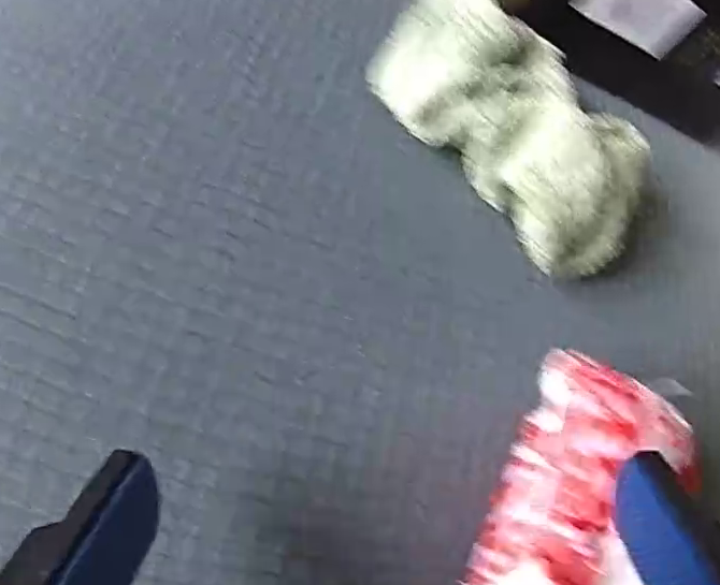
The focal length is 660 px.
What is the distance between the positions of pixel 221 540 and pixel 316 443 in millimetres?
32

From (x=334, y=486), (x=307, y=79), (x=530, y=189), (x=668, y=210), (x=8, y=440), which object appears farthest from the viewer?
(x=668, y=210)

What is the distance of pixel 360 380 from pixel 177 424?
4.6cm

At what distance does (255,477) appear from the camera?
0.143 meters

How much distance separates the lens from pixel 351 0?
220mm

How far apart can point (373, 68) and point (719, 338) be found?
160 millimetres

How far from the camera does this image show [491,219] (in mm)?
200

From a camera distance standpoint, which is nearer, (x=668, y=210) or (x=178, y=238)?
(x=178, y=238)

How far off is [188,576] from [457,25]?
16.7 cm

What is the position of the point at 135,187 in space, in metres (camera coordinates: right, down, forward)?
(-0.057, -0.027, 0.160)

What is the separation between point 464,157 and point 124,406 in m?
0.128

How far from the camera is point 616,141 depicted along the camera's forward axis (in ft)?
0.635

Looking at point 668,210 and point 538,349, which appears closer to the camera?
point 538,349

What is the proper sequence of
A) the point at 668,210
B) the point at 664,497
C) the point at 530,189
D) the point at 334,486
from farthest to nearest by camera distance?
the point at 668,210, the point at 530,189, the point at 334,486, the point at 664,497

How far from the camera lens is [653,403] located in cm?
14.9

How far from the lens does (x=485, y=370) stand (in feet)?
0.581

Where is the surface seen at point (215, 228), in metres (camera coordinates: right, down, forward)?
(-0.037, -0.016, 0.164)

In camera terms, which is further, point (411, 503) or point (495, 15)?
point (495, 15)

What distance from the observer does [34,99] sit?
0.524 ft

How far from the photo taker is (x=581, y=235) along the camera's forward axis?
183mm

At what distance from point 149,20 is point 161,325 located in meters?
0.099

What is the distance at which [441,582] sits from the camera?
0.148m

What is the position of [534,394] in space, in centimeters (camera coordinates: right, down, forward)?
(4.9, 2.9, 18.0)
